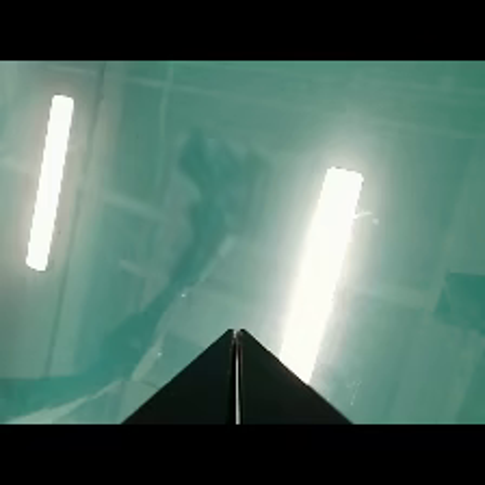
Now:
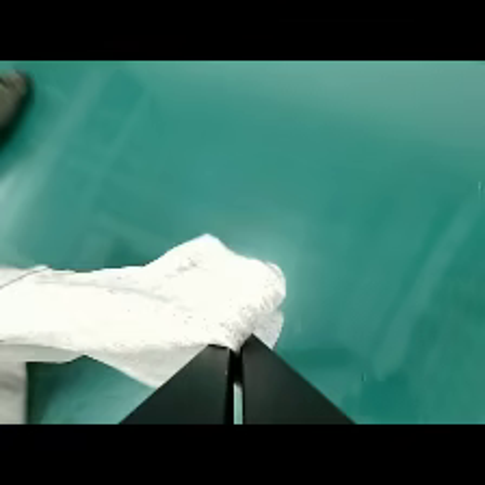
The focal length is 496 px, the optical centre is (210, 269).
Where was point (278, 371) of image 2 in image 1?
on the gripper
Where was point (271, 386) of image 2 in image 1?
on the gripper
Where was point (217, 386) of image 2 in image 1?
on the gripper
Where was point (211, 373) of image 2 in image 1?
on the gripper
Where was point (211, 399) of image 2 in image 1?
on the gripper
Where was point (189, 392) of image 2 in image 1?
on the gripper
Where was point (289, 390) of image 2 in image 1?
on the gripper
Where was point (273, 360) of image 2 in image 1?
on the gripper
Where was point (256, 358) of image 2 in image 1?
on the gripper
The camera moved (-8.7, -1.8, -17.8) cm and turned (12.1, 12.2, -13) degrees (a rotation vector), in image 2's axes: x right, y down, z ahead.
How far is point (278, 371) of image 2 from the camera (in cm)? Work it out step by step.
Same point in image 1: it moves with the camera, so can't triangulate
Estimated depth ≈ 13.3 cm
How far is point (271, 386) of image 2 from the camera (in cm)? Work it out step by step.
Same point in image 1: it moves with the camera, so can't triangulate
Estimated depth ≈ 12.4 cm
